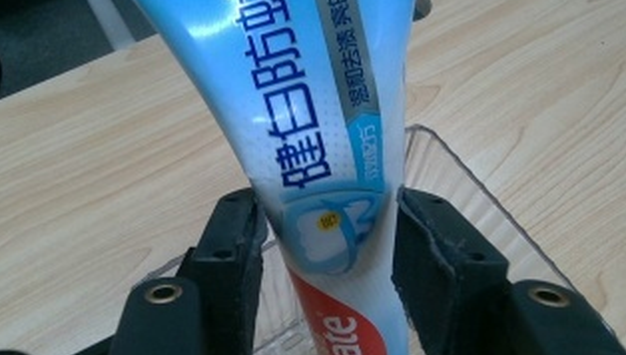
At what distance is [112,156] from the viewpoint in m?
0.28

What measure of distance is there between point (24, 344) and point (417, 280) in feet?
0.72

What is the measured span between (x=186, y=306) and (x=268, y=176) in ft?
0.11

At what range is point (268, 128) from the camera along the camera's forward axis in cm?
8.6

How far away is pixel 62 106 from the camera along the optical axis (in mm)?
300

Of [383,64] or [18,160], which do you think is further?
[18,160]

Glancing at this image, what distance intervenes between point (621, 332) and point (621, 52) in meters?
0.22

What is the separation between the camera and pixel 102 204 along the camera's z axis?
10.17 inches

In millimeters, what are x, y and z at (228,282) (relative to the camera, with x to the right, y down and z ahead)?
(-15, 18, 74)

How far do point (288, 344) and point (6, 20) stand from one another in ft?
5.10

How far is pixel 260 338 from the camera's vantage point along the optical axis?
209 millimetres

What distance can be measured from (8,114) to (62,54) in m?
1.12

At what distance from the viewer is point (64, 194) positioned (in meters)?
0.26

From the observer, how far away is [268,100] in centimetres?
8.4

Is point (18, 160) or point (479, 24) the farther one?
point (479, 24)

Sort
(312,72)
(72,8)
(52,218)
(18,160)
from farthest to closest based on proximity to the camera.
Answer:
(72,8) → (18,160) → (52,218) → (312,72)

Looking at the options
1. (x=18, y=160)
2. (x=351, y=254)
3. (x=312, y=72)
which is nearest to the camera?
(x=312, y=72)

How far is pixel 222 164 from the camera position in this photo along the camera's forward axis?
278 mm

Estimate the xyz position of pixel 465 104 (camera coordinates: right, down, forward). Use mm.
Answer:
(107, -51, 313)

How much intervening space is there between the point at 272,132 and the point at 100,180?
0.22 meters

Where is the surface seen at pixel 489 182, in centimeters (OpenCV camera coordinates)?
(10.9, 0.3, 27.6)

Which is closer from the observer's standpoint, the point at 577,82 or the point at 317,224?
the point at 317,224

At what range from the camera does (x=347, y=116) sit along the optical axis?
0.281ft
